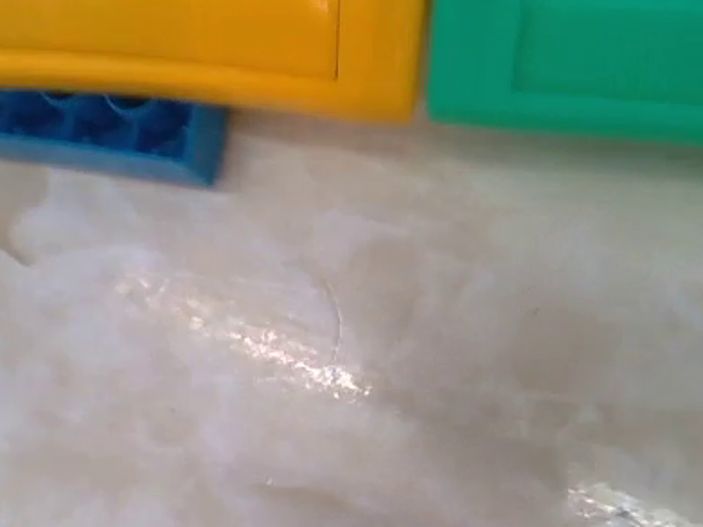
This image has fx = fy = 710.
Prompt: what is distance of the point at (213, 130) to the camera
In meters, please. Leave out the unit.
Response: 0.166

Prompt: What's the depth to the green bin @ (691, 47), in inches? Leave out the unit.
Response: 4.9

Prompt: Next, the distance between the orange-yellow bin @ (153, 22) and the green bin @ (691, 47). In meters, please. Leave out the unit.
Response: 0.100

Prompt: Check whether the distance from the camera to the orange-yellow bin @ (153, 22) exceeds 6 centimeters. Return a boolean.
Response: true

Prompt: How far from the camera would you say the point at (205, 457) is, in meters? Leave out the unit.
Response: 0.166

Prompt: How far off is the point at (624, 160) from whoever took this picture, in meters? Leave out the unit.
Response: 0.165

